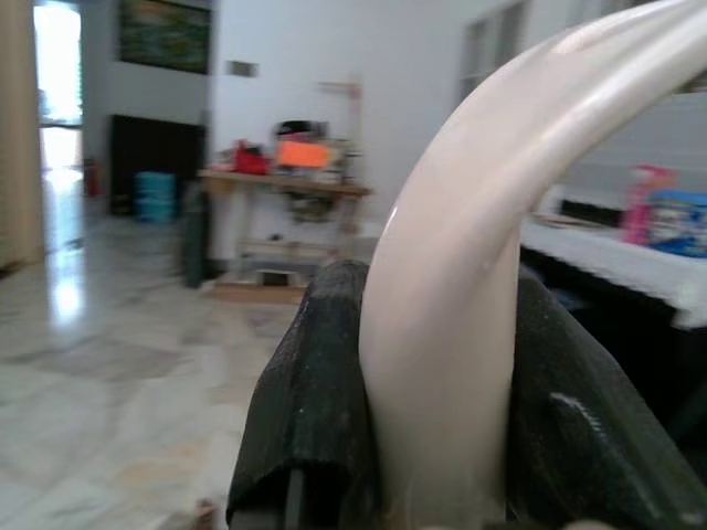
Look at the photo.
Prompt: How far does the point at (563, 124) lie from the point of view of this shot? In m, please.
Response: Roughly 0.069 metres.

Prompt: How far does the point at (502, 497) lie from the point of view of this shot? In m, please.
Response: Roughly 0.064 metres.

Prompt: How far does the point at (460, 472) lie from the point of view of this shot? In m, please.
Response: Roughly 0.061 metres.

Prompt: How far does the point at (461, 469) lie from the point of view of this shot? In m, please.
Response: Roughly 0.061 metres.

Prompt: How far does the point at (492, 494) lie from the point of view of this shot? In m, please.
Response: Roughly 0.063 metres.

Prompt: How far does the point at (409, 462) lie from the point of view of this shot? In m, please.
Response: Roughly 0.061 metres.

